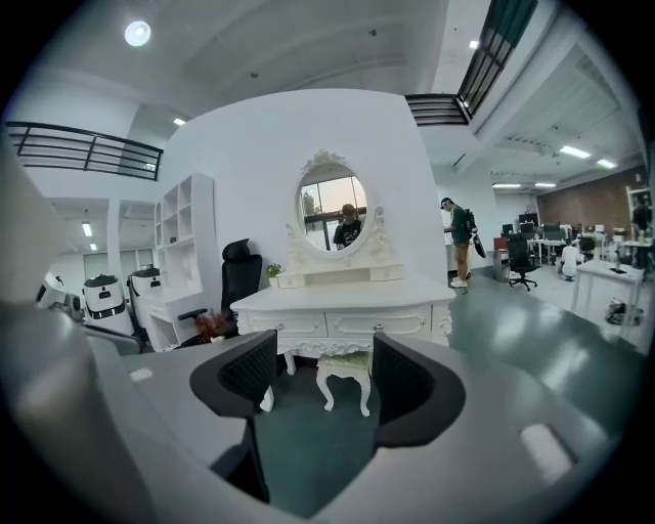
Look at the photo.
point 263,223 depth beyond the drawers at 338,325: 56.1 centimetres
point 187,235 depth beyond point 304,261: 17.4 centimetres
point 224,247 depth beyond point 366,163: 45.6 centimetres
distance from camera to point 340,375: 65.6 centimetres
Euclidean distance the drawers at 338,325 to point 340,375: 32.2 centimetres
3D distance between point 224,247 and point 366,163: 139.7 centimetres
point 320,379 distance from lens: 69.2 centimetres
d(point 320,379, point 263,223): 111.1 centimetres
